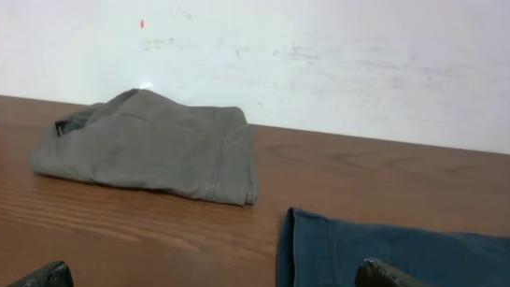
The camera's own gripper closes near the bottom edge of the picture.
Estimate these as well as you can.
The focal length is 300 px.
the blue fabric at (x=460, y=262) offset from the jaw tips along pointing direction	16.9 centimeters
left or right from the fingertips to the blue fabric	right
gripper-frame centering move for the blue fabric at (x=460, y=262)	right 25.7 centimeters, down 15.3 centimeters
